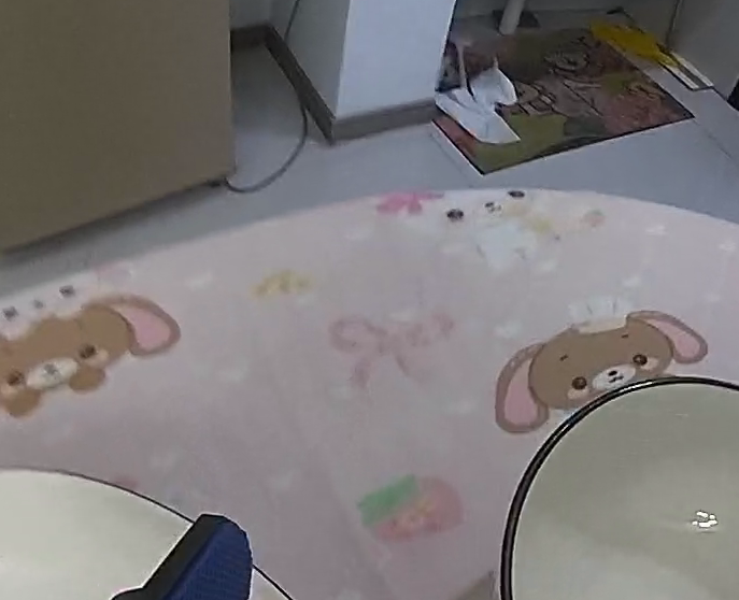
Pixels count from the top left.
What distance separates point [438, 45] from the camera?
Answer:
1.35 m.
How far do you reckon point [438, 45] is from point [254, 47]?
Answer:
0.56 m.
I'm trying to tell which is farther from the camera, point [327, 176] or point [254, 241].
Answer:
Point [327, 176].
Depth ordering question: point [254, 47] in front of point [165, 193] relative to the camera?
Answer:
No.
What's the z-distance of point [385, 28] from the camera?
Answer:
1.25 m.
